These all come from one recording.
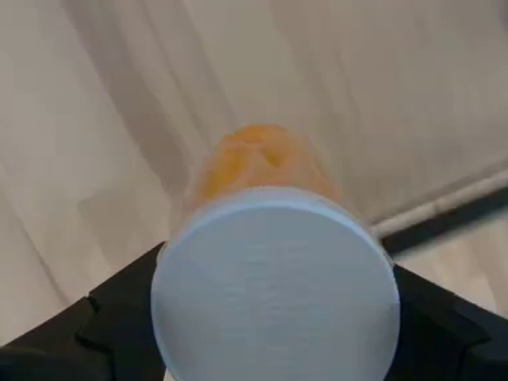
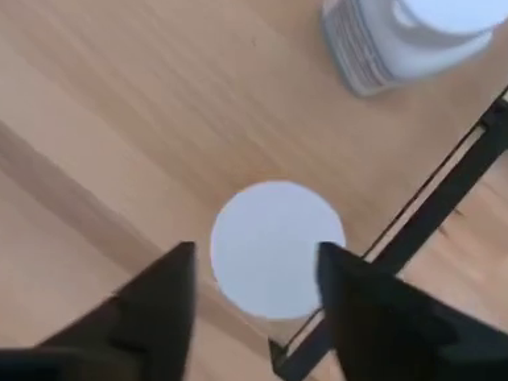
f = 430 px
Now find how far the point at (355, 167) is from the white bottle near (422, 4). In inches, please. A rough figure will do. Approximately 4 inches.
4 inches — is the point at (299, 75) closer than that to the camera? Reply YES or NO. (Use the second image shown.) NO.
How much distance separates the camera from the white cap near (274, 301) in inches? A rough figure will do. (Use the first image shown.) Approximately 3 inches.
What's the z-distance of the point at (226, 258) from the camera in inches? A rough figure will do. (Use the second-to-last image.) Approximately 3 inches.
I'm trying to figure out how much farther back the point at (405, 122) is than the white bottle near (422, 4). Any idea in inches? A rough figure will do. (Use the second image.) Approximately 3 inches.
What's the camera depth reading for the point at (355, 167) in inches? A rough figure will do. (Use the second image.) Approximately 8 inches.
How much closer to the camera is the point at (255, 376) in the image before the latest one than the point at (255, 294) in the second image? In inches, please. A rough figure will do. 2 inches.
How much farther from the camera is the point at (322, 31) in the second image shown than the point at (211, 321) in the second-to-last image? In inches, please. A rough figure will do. 5 inches.
